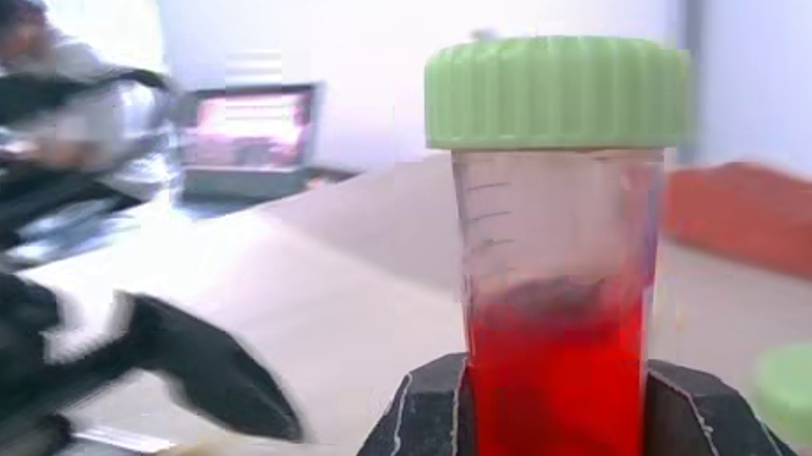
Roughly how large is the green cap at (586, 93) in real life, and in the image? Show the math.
True size ≈ 2.9 cm
Endpoints: (427, 93), (686, 93)
Size in the image = 686 − 427 = 259 px
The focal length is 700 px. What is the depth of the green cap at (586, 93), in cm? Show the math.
Depth = focal length × true size ÷ size in the image = 700 × 2.9 ÷ 259 = 7.8 cm
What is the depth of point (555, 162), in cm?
7.6
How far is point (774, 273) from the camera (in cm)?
49.3
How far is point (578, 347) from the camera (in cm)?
8.2
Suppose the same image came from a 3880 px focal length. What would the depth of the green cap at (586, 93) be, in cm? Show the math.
Depth = focal length × true size ÷ size in the image = 3880 × 2.9 ÷ 259 = 43.4 cm
